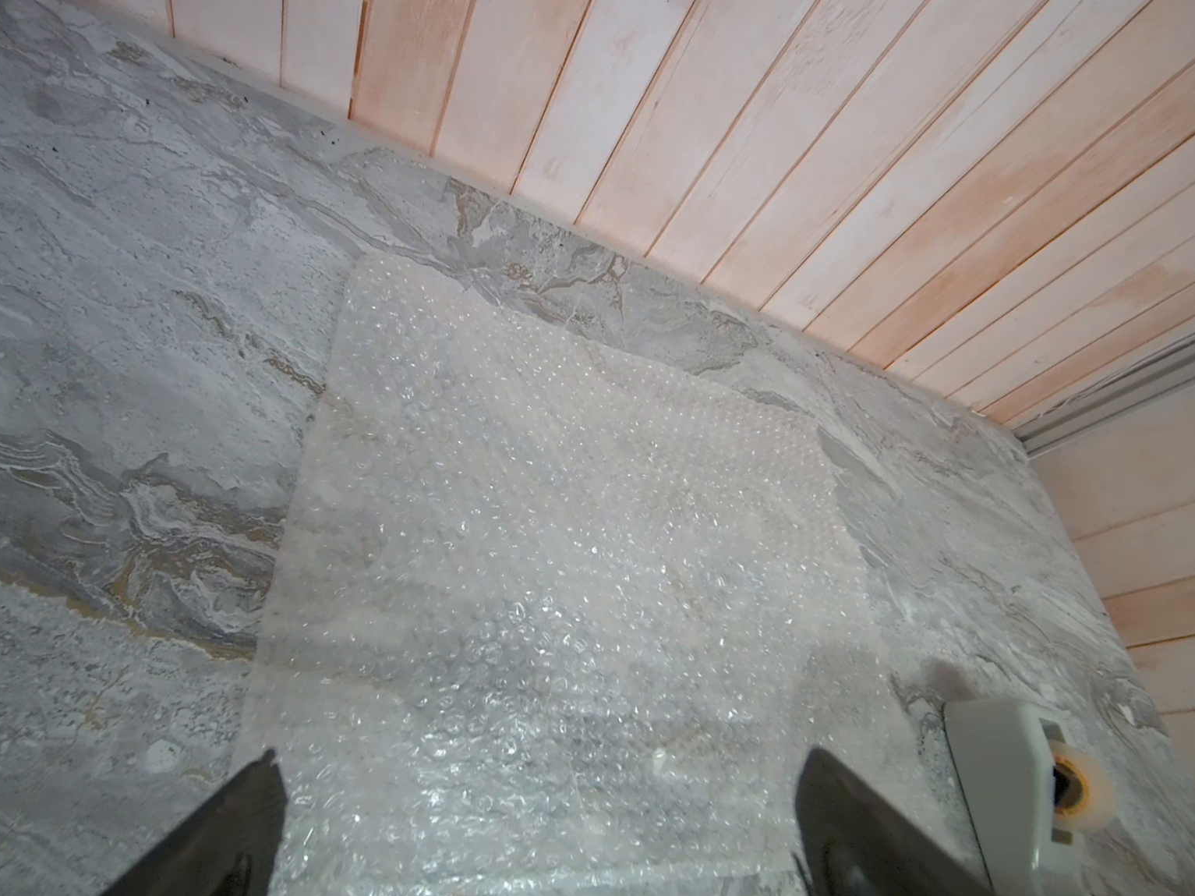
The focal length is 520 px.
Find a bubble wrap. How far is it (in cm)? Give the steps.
Position in the image: (569, 570)
Endpoints: (487, 890), (633, 357)
Size in pixels = √((633 − 487)² + (890 − 357)²) = 553 px
Physical size ≈ 30.9 cm
Depth = focal length × physical size ÷ size in pixels = 520 × 30.9 ÷ 553 = 29.1 cm
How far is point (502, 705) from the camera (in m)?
0.240
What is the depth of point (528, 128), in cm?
40.9
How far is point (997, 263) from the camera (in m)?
0.506
